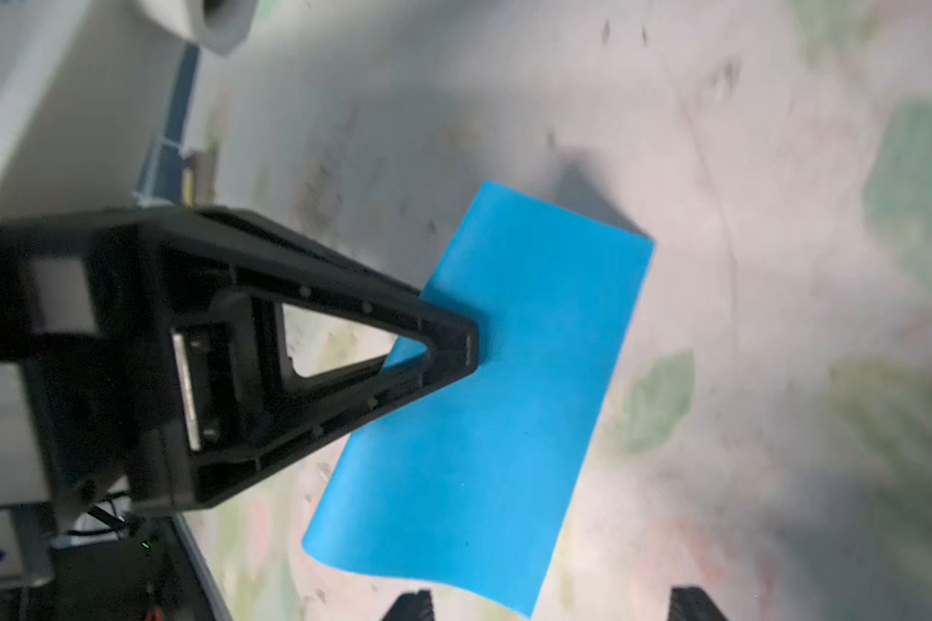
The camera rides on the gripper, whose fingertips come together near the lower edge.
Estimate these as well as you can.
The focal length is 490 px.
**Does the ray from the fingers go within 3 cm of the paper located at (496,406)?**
Yes.

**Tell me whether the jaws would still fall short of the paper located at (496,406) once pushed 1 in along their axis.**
Yes.

